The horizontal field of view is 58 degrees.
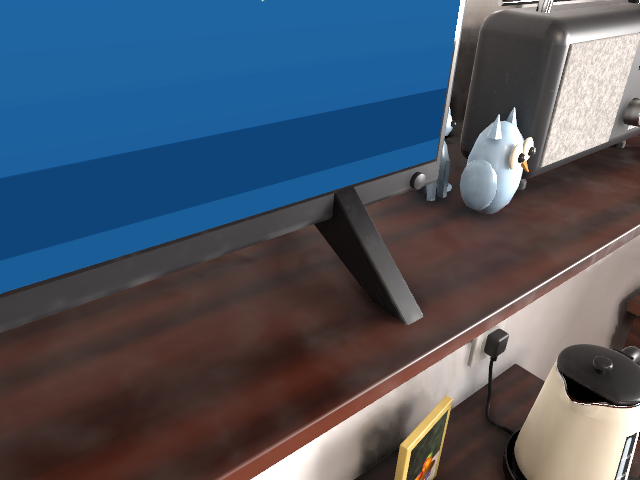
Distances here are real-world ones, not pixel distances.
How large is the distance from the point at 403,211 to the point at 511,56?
0.16m

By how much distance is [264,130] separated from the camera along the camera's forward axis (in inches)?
12.36

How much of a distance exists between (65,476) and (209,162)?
0.525 ft

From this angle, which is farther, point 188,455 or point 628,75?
point 628,75

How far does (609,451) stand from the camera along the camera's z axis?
764 mm

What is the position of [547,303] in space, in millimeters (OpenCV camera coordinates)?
(438, 122, 1109)

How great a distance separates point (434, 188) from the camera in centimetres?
50.9

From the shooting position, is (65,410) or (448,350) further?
(448,350)

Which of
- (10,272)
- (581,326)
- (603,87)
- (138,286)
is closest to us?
(10,272)

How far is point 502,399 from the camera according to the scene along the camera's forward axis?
3.389ft

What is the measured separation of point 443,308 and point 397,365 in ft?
0.22

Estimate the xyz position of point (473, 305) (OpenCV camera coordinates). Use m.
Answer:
(0.101, 0.043, 0.378)

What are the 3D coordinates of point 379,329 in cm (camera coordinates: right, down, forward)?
(3.6, 5.5, 35.1)

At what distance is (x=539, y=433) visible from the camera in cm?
81.9

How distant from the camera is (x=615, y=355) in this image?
2.653 ft

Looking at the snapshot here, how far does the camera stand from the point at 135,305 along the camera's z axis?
0.36 m

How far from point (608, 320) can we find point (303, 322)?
131.3cm

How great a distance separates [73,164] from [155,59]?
59mm

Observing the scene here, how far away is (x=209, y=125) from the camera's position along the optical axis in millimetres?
290

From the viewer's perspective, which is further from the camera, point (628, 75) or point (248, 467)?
point (628, 75)

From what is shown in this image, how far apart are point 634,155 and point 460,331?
0.43 metres

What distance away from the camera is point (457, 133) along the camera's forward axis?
2.243ft

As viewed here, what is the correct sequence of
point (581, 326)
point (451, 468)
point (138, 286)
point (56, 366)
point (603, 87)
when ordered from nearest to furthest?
point (56, 366)
point (138, 286)
point (603, 87)
point (451, 468)
point (581, 326)
